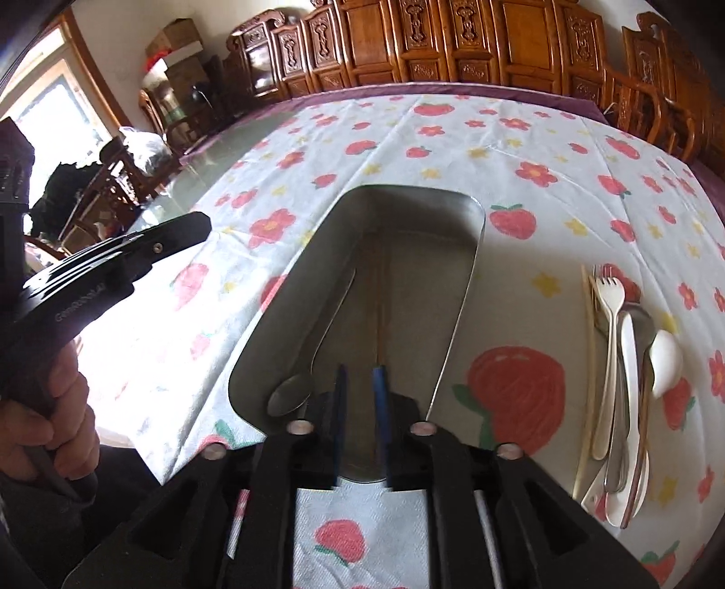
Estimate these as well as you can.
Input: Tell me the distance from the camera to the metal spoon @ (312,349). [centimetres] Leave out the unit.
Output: 21.8
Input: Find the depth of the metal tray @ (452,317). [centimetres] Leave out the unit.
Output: 20.3
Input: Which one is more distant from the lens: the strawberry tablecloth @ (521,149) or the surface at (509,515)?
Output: strawberry tablecloth @ (521,149)
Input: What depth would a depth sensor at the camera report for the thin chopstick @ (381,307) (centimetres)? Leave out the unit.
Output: 22.3
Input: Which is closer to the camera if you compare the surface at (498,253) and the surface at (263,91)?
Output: surface at (498,253)
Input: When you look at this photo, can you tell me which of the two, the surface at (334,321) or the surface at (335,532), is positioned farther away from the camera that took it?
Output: surface at (334,321)
